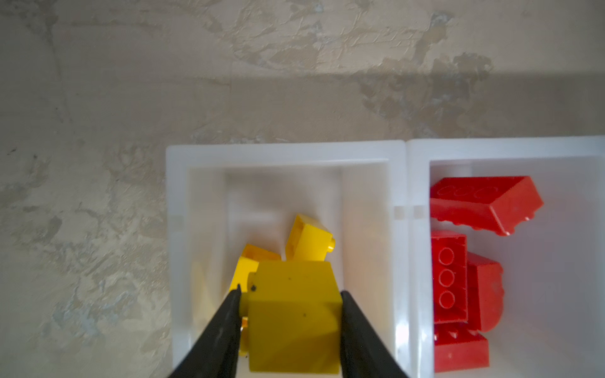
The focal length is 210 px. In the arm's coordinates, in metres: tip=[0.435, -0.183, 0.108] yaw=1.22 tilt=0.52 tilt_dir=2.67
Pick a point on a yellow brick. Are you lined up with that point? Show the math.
Yellow brick: pixel (295, 300)
Spot straight below the gripper: (295, 303)
Offset right in the picture ≈ -0.001 m
Offset up in the picture ≈ 0.008 m
Picture right, in the arm's axes = (cos(yaw), sin(yaw)) = (cos(1.22), sin(1.22)) = (0.344, 0.939)
Picture up, in the arm's axes = (-sin(yaw), cos(yaw)) = (-0.939, 0.344)
Move = offset right × picture right + offset up × picture up = -0.001 × (0.344, 0.939) + 0.008 × (-0.939, 0.344) = (-0.008, 0.002) m
Target = tip + move = (0.435, -0.183) + (-0.008, 0.002) = (0.427, -0.181) m
Length of the move = √((-0.008)² + 0.002²) = 0.008 m
Lined up (within 0.02 m)? 0.008 < 0.02, so yes
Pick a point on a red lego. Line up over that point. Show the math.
Red lego: pixel (490, 203)
Spot straight below the gripper: (295, 303)
Offset right in the picture ≈ 0.122 m
Offset up in the picture ≈ 0.040 m
Picture right, in the arm's axes = (cos(yaw), sin(yaw)) = (cos(1.22), sin(1.22)) = (0.344, 0.939)
Picture up, in the arm's axes = (-sin(yaw), cos(yaw)) = (-0.939, 0.344)
Move = offset right × picture right + offset up × picture up = 0.122 × (0.344, 0.939) + 0.040 × (-0.939, 0.344) = (0.004, 0.128) m
Target = tip + move = (0.435, -0.183) + (0.004, 0.128) = (0.439, -0.055) m
Length of the move = √(0.004² + 0.128²) = 0.128 m
Already lined up (within 0.02 m)? 0.128 ≥ 0.02, so no
